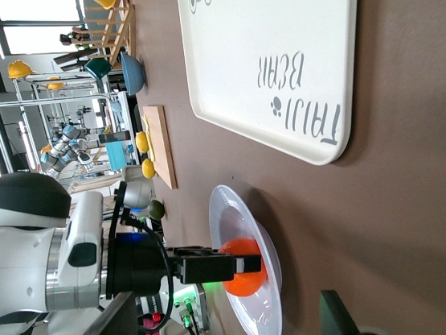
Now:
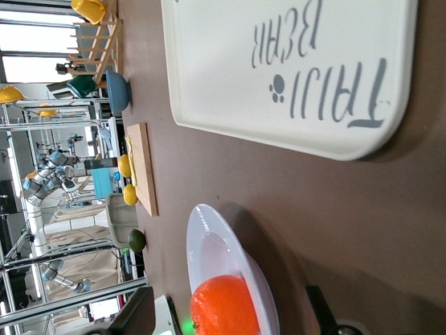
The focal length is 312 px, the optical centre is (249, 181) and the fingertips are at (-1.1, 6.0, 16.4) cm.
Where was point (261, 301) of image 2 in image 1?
[267, 254]
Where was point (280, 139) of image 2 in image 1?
[277, 143]
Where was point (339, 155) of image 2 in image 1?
[314, 161]
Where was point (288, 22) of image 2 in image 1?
[282, 63]
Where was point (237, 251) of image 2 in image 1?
[250, 221]
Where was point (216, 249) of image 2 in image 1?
[233, 218]
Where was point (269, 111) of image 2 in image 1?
[271, 121]
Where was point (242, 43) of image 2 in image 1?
[250, 66]
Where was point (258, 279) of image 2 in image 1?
[265, 240]
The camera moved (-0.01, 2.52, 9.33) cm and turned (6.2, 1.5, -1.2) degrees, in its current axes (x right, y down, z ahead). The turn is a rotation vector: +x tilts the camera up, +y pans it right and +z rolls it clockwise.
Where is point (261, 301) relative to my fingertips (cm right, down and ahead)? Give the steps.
Match in image 1: (267, 254)
Lens distortion: small, but the parallax is too slight for a reliable depth
Depth by eye ≈ 21.4 cm
Right of the camera = (x − centre x) × depth ÷ focal length = (261 − 249) × 21.4 ÷ 312 = 0.8 cm
Down from the camera = (y − centre y) × depth ÷ focal length = (301 − 181) × 21.4 ÷ 312 = 8.2 cm
Offset = (right, down, depth) − fingertips = (0.8, 8.2, 21.4) − (-1.1, 6.0, 16.4) = (1.9, 2.2, 5.0) cm
Would closing now pinch that exact spot? no
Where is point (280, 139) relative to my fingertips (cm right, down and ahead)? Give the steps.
Match in image 1: (277, 143)
Lens distortion: small
Without the rotation = (277, 143) rotated by (-6.2, -1.5, 1.2) degrees = (269, 177)
Parallax in y = 177 − 139 = 38 px
Pixels from centre = 177 − 181 = -4 px
Depth = (focal length × move down − pixels from centre × move ahead) ÷ parallax = (312 × 2.52 − (-4) × 9.33) ÷ 38 = (786.24 − (-37.32)) ÷ 38 = 823.56 ÷ 38 = 21.7 cm
Right of the camera = (x − centre x) × depth ÷ focal length = (280 − 249) × 21.7 ÷ 312 = 2.2 cm
Down from the camera = (y − centre y) × depth ÷ focal length = (139 − 181) × 21.7 ÷ 312 = -2.9 cm
Offset = (right, down, depth) − fingertips = (2.2, -2.9, 21.7) − (-1.1, 6.0, 16.4) = (3.3, -8.9, 5.3) cm
Would closing now pinch that exact spot? no
